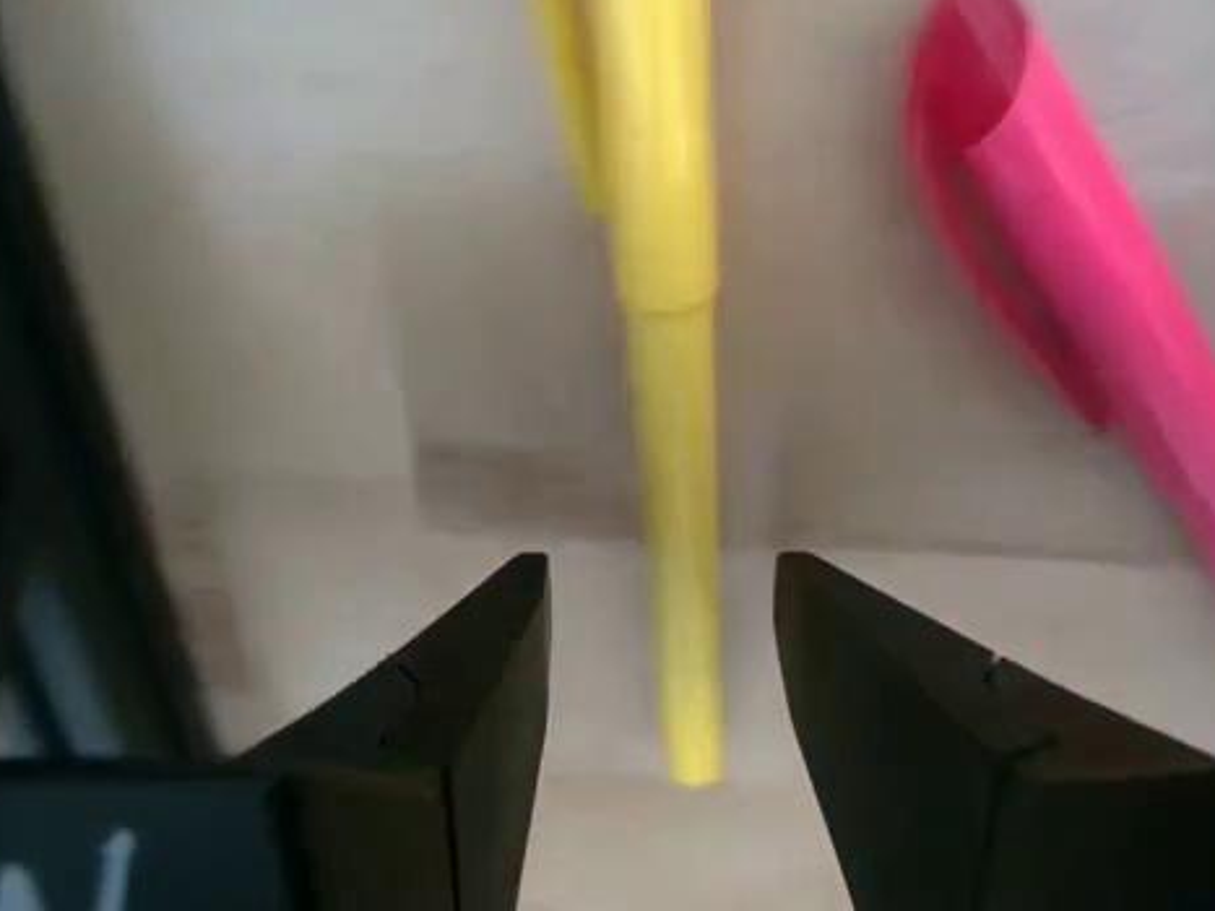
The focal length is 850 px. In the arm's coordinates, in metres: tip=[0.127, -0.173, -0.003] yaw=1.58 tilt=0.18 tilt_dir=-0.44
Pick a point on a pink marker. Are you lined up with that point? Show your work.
Pink marker: pixel (1133, 417)
Spot straight below the gripper: (670, 589)
Offset right in the image: about 0.051 m
Offset up in the image: about 0.027 m
Image right, in the arm's axes = (cos(yaw), sin(yaw)) = (cos(1.58), sin(1.58)) = (-0.009, 1.000)
Image up, in the arm's axes = (-sin(yaw), cos(yaw)) = (-1.000, -0.009)
Move = offset right * image right + offset up * image up = 0.051 * (-0.009, 1.000) + 0.027 * (-1.000, -0.009) = (-0.027, 0.051) m
Target = tip + move = (0.127, -0.173) + (-0.027, 0.051) = (0.100, -0.122) m
Distance to move = sqrt((-0.027)^2 + 0.051^2) = 0.058 m
Lined up (within 0.02 m)? 0.058 >= 0.02, so no
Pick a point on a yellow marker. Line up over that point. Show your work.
Yellow marker: pixel (664, 365)
Spot straight below the gripper: (670, 589)
Offset right in the image: about -0.002 m
Offset up in the image: about 0.032 m
Image right, in the arm's axes = (cos(yaw), sin(yaw)) = (cos(1.58), sin(1.58)) = (-0.009, 1.000)
Image up, in the arm's axes = (-sin(yaw), cos(yaw)) = (-1.000, -0.009)
Move = offset right * image right + offset up * image up = -0.002 * (-0.009, 1.000) + 0.032 * (-1.000, -0.009) = (-0.032, -0.002) m
Target = tip + move = (0.127, -0.173) + (-0.032, -0.002) = (0.095, -0.175) m
Distance to move = sqrt((-0.032)^2 + (-0.002)^2) = 0.032 m
Already lined up (within 0.02 m)? 0.032 >= 0.02, so no
